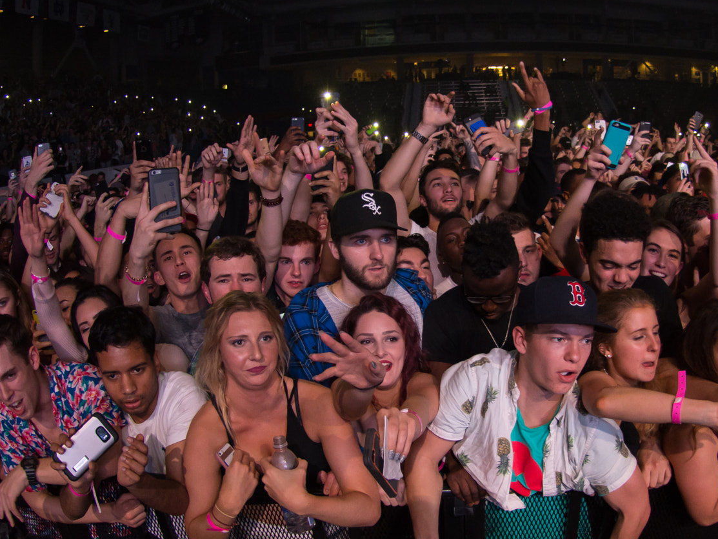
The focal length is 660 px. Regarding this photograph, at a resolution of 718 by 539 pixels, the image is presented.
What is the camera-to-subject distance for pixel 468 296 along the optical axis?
98.6 inches

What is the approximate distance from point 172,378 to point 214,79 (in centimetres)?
2754

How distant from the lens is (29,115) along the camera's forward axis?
18.7m

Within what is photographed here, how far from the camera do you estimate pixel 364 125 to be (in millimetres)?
23129

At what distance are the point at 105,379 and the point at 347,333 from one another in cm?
94

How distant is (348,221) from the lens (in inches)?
106

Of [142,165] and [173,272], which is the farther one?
[142,165]

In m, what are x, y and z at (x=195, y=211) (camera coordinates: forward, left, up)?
(4.52, 1.06, 0.38)

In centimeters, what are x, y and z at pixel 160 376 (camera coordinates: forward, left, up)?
(266, 76, -42)

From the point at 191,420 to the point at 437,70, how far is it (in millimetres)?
27895

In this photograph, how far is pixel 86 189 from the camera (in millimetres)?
7050

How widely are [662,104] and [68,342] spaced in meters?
26.7

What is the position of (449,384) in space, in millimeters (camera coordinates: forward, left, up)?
(2038, -287, -361)

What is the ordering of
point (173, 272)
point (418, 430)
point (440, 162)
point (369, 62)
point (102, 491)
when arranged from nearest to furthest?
point (418, 430) < point (102, 491) < point (173, 272) < point (440, 162) < point (369, 62)

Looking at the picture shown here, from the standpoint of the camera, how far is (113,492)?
229cm

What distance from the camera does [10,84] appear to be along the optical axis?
67.9 feet

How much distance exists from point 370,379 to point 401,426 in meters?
0.29

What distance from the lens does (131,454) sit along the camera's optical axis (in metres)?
2.07

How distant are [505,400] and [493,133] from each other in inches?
80.2

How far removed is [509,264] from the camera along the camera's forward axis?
95.5 inches

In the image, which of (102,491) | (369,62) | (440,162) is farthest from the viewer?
(369,62)

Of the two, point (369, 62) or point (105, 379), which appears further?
point (369, 62)

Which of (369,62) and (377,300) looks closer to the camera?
(377,300)
